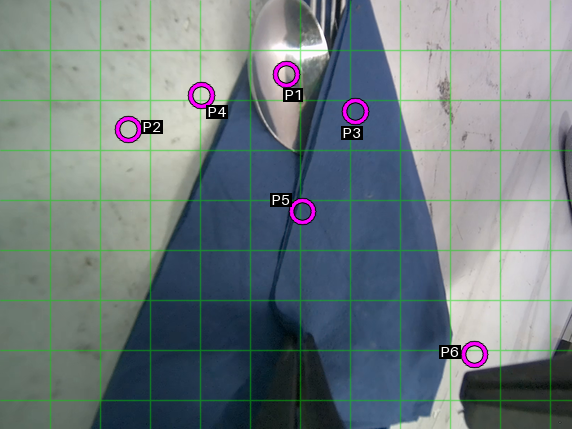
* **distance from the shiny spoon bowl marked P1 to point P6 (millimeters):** 233
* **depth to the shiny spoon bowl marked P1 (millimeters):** 88
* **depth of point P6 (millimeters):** 183
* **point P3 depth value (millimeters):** 103
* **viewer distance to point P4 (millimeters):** 81
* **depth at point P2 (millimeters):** 73
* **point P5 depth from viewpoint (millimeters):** 95
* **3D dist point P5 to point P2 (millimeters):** 61
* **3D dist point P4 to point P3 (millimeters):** 62
